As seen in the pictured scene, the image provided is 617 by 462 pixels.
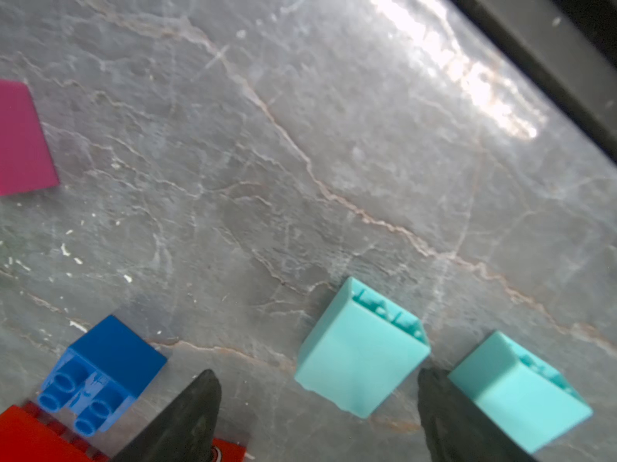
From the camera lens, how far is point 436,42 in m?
0.068

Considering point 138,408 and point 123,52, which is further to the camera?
point 138,408

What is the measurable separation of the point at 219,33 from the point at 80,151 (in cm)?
6.3

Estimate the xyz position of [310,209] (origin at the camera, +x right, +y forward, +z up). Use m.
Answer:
(0.001, 0.088, 0.007)

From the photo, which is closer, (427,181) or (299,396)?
(427,181)

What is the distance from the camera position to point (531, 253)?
0.082m

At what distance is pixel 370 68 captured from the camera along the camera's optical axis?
7.2 centimetres

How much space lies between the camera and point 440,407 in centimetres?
7.6

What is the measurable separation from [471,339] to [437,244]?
0.132 ft

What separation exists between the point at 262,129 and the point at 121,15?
0.049 metres

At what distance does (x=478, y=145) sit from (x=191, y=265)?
0.349 feet

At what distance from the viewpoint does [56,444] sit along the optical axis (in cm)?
14.5

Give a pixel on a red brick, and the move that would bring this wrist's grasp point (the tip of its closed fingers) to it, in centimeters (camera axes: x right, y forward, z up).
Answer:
[19,437], offset (-15.3, 4.5, -5.0)

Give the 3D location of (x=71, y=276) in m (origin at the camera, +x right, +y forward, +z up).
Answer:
(-0.101, 0.114, -0.018)

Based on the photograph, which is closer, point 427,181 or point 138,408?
point 427,181

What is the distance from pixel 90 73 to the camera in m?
0.085

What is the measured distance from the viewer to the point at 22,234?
110 millimetres

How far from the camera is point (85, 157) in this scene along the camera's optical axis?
0.311 ft
